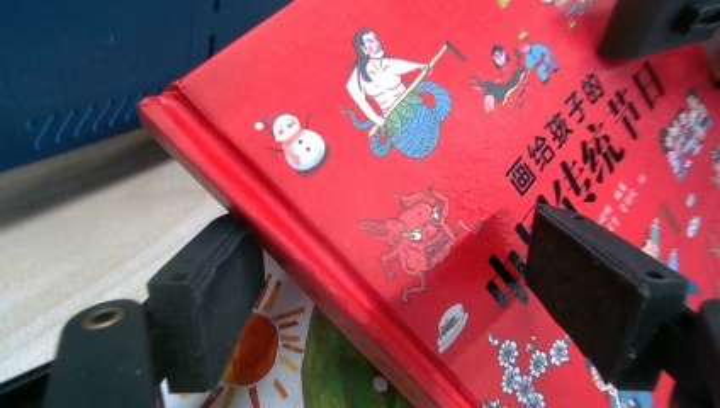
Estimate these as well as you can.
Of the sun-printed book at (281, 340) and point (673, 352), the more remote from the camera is the sun-printed book at (281, 340).
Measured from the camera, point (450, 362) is 9.2 cm away.
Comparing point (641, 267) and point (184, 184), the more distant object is point (184, 184).
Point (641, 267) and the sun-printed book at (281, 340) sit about 9.9 cm from each other.
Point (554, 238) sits 8.7 cm from the camera.
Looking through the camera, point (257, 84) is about 8.4 cm away.
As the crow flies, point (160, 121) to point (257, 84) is 2.2 cm.
